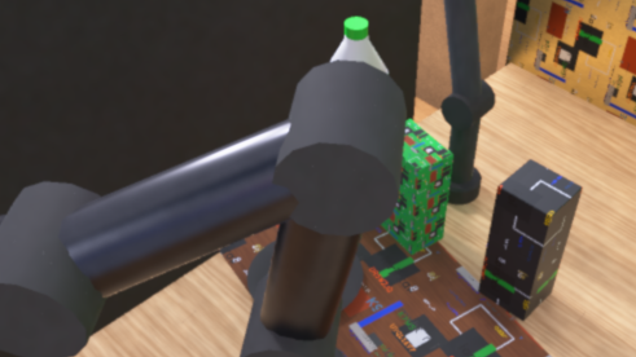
1. Depth difference? point (x=141, y=141) vs. point (x=205, y=180). A rough figure will do.
63 cm
2. Depth difference? point (x=614, y=211) vs. the box @ (x=527, y=237). A rough figure will do.
24 cm
3. Depth difference? point (x=355, y=281) vs. point (x=328, y=344). A rough figure will do.
24 cm
